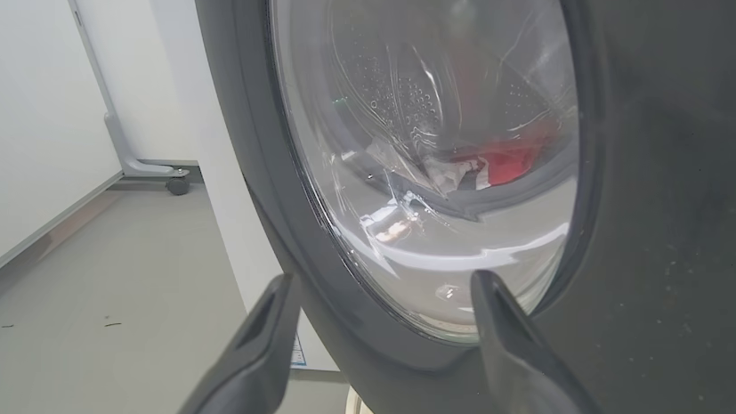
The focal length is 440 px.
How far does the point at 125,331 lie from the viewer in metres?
0.632

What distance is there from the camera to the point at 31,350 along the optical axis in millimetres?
591

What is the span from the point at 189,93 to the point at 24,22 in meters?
0.751

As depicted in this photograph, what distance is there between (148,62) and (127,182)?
30.4 centimetres

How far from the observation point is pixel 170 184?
106.0 cm

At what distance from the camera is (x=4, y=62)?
839 millimetres

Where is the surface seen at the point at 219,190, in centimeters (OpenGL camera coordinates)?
(-14.9, 1.7, -44.5)

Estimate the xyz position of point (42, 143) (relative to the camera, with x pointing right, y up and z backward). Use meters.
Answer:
(-0.689, 0.134, -0.930)

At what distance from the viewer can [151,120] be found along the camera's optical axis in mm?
1090

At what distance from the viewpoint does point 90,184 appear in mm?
1050

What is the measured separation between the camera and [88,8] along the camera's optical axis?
971 millimetres

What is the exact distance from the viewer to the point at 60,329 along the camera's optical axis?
2.053 feet

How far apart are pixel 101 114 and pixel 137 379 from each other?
2.508 ft

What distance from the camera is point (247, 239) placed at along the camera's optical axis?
1.566 feet

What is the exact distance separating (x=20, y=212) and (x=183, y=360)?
583 mm

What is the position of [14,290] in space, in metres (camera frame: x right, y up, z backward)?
(-0.565, -0.133, -0.684)
